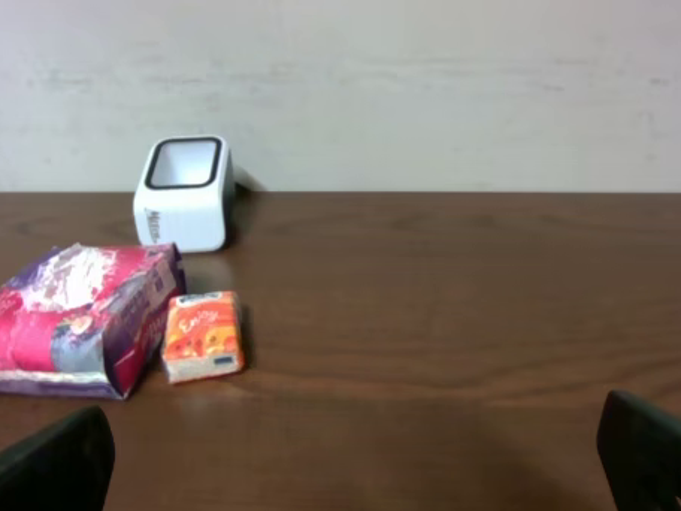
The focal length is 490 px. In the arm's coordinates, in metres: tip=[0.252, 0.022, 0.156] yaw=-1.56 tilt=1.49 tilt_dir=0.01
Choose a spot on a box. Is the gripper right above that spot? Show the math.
Box: at (58, 338)
Where the gripper would land: below the picture
Offset right in the picture ≈ -0.183 m
Offset up in the picture ≈ 0.172 m
Picture right, in the arm's axes = (cos(yaw), sin(yaw)) = (cos(-1.56), sin(-1.56)) = (0.011, -1.000)
Picture up, in the arm's axes = (-sin(yaw), cos(yaw)) = (1.000, 0.011)
Move = offset right * picture right + offset up * picture up = -0.183 * (0.011, -1.000) + 0.172 * (1.000, 0.011) = (0.170, 0.185) m
Goal = tip + move = (0.252, 0.022) + (0.170, 0.185) = (0.422, 0.207) m
Distance to move = sqrt(0.170^2 + 0.185^2) = 0.251 m
Lined up (within 0.02 m)? 0.251 >= 0.02, so no
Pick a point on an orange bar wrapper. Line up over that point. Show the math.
Orange bar wrapper: at (202, 353)
Where the gripper would land: below the picture
Offset right in the picture ≈ -0.102 m
Offset up in the picture ≈ 0.187 m
Picture right, in the arm's axes = (cos(yaw), sin(yaw)) = (cos(-1.56), sin(-1.56)) = (0.011, -1.000)
Picture up, in the arm's axes = (-sin(yaw), cos(yaw)) = (1.000, 0.011)
Move = offset right * picture right + offset up * picture up = -0.102 * (0.011, -1.000) + 0.187 * (1.000, 0.011) = (0.186, 0.104) m
Goal = tip + move = (0.252, 0.022) + (0.186, 0.104) = (0.438, 0.126) m
Distance to move = sqrt(0.186^2 + 0.104^2) = 0.213 m
Lined up before moving (within 0.02 m)? 0.213 >= 0.02, so no
